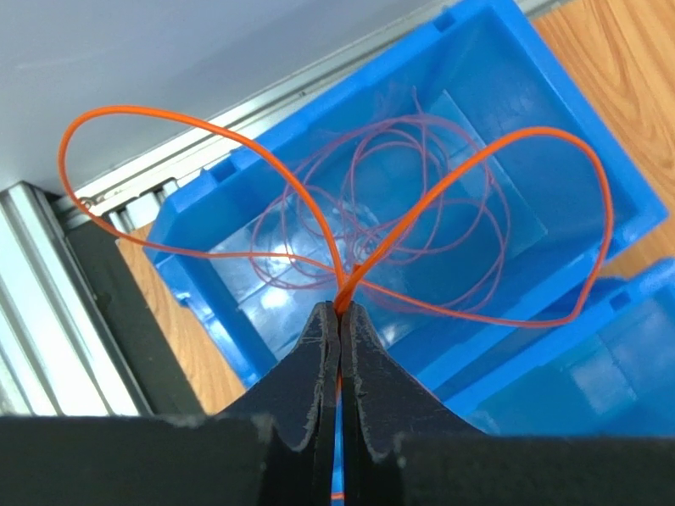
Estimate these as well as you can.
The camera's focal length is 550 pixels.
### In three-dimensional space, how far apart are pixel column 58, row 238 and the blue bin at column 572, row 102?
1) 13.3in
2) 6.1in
1

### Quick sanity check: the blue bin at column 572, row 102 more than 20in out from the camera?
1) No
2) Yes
1

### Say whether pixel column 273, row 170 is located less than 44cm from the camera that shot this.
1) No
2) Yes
2

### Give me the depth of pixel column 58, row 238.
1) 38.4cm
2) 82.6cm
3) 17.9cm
1

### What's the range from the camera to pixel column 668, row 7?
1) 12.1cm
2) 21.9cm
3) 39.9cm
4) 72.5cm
3

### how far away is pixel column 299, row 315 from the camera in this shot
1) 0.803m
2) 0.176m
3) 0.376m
3

